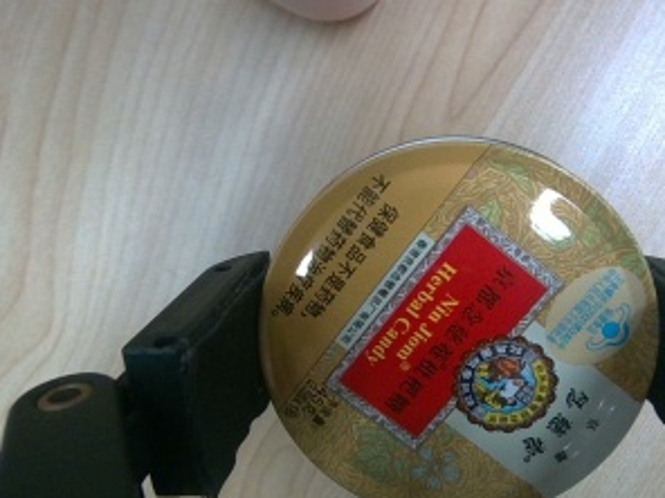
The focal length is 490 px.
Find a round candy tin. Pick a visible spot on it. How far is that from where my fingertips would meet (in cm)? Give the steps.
Where the fingertips would meet: at (446, 302), depth: about 11.4 cm
Round candy tin: at (461, 330), depth: about 8.1 cm
Ahead = object depth - fingertip depth = 8.1 - 11.4 = -3.3 cm
Right of the fingertips: about 0.0 cm
Down from the fingertips: about 0.3 cm
Distance = sqrt(ahead^2 + right^2 + down^2) = sqrt((-3.3)^2 + 0.0^2 + 0.3^2) = 3.3 cm
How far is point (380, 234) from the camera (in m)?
0.08
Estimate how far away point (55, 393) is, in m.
0.07
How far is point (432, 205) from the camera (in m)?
0.08
